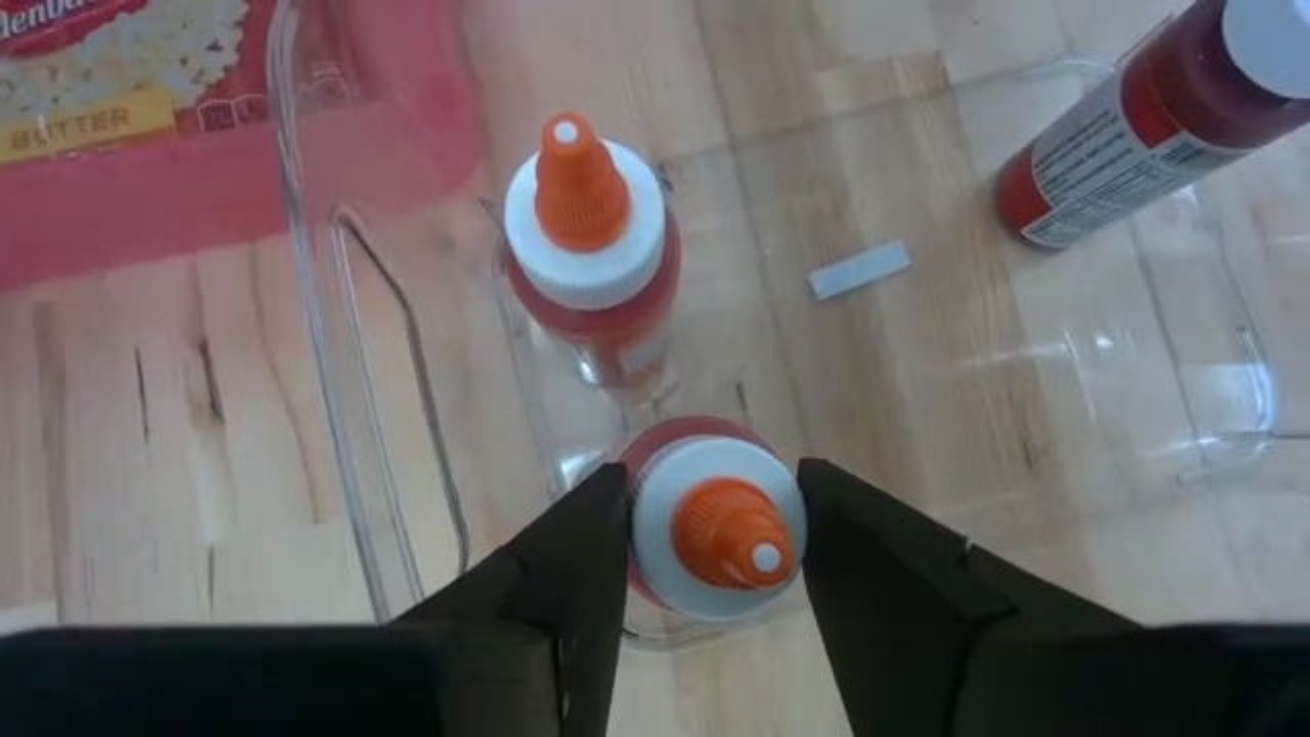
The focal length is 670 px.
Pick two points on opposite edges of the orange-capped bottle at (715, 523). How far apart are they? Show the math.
Real size ≈ 3.5 cm
Endpoints: (705, 415), (725, 621)
Size in the image = √((725 − 705)² + (621 − 415)²) = 207 px
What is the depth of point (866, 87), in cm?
22.4
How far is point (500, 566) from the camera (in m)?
0.069
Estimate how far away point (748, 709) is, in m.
0.194
